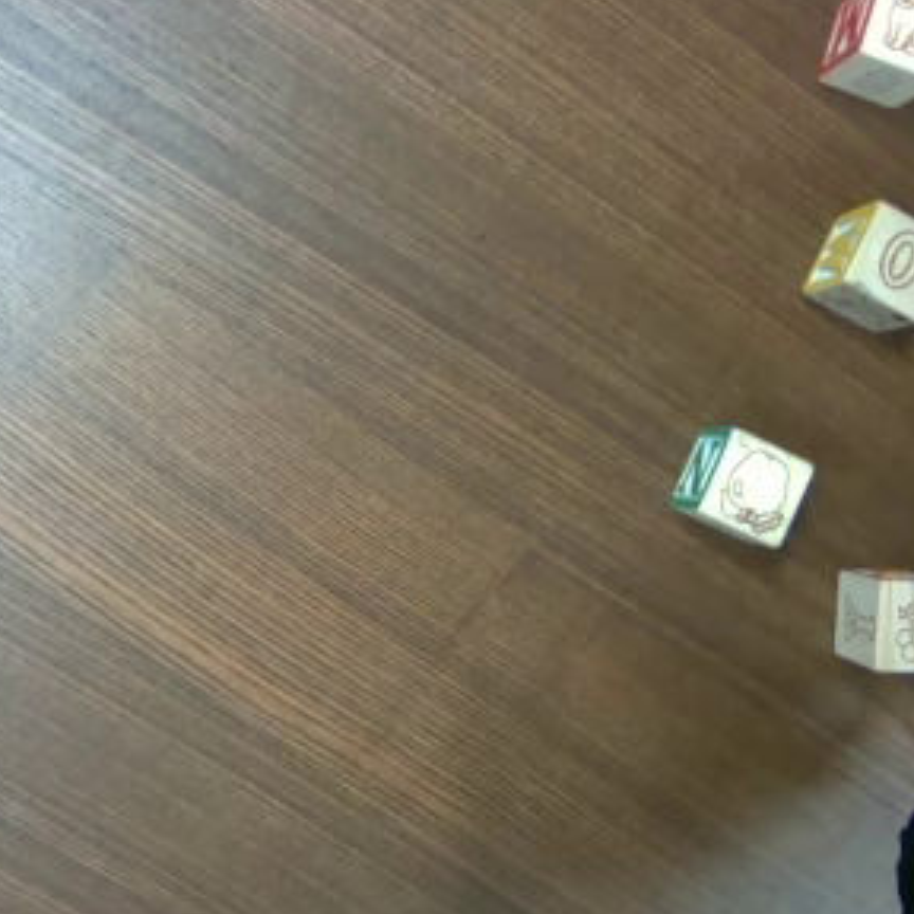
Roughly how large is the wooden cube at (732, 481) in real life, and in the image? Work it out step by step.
Real size ≈ 3.6 cm
Endpoints: (691, 462), (794, 509)
Apparent size = √((794 - 691)² + (509 - 462)²) = 113 px
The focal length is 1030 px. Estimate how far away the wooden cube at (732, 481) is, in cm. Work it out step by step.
Depth = focal length × real size / apparent size = 1030 × 3.6 / 113 = 32.8 cm
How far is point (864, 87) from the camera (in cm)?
35.2
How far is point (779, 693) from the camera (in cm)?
36.3
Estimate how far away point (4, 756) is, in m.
0.333
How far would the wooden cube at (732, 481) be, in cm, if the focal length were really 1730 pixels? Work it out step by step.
Depth = focal length × real size / apparent size = 1730 × 3.6 / 113 = 55.1 cm
